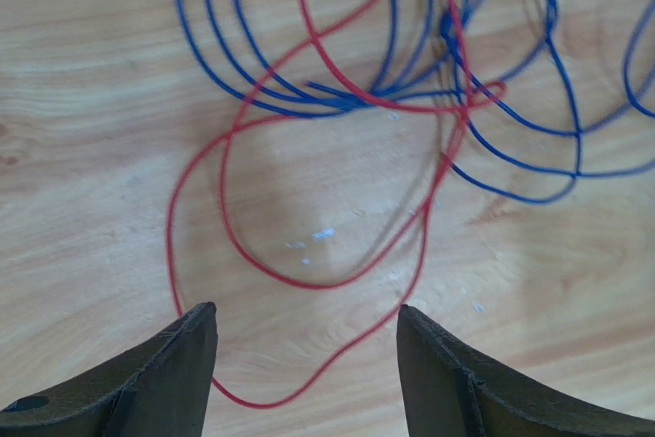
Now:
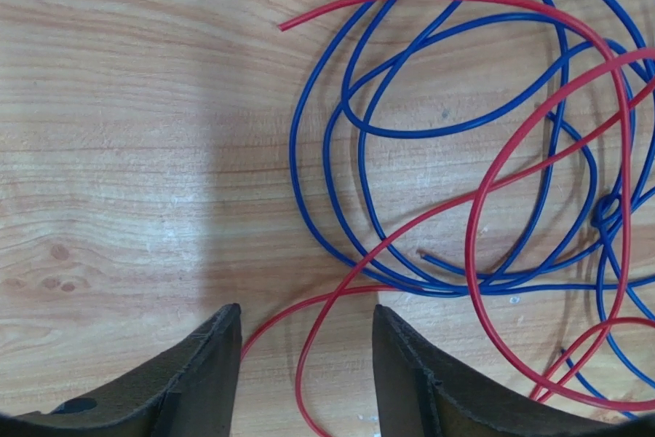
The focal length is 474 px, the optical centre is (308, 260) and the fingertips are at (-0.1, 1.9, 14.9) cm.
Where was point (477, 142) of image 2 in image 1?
out of view
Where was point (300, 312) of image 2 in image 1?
[216, 153]
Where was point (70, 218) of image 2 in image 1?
[2, 95]
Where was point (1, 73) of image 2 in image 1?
out of view
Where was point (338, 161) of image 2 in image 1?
[219, 12]
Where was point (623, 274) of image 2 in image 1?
[475, 79]
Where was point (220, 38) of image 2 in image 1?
out of view
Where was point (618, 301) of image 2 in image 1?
[478, 102]
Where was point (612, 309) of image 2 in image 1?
[475, 110]
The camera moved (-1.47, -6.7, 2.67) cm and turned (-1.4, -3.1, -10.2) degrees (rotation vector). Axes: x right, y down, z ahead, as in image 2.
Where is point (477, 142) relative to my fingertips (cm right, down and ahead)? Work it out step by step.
Match in image 1: out of view, so can't triangulate
Depth by eye: about 14.0 cm
Right of the camera = (x - centre x) * depth / focal length = (477 - 308) * 14.0 / 474 = 5.0 cm
Down from the camera = (y - centre y) * depth / focal length = (142 - 260) * 14.0 / 474 = -3.5 cm
Offset = (right, down, depth) - fingertips = (5.0, -3.5, 14.0) - (-0.1, 1.9, 14.9) = (5.1, -5.4, -0.9) cm
If I closed now, would that point be between the fingertips? no
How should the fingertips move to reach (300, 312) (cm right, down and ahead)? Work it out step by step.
Match in image 1: (216, 153)
Lens distortion: small
With the camera's turn undone = (216, 153) rotated by (1.4, 3.1, 10.2) degrees = (263, 129)
Parallax in y = 129 - 312 = -183 px
Pixels from centre = 129 - 260 = -131 px
Depth = (focal length * move down - pixels from centre * move ahead) / parallax = (474 * (-6.7) - (-131) * 2.67) / (-183) = (-3175.8 - (-349.77)) / (-183) = -2826.03 / (-183) = 15.4 cm
Right of the camera = (x - centre x) * depth / focal length = (300 - 308) * 15.4 / 474 = -0.3 cm
Down from the camera = (y - centre y) * depth / focal length = (312 - 260) * 15.4 / 474 = 1.7 cm
Offset = (right, down, depth) - fingertips = (-0.3, 1.7, 15.4) - (-0.1, 1.9, 14.9) = (-0.2, -0.2, 0.5) cm
If I closed now, would that point be between the fingertips? maybe
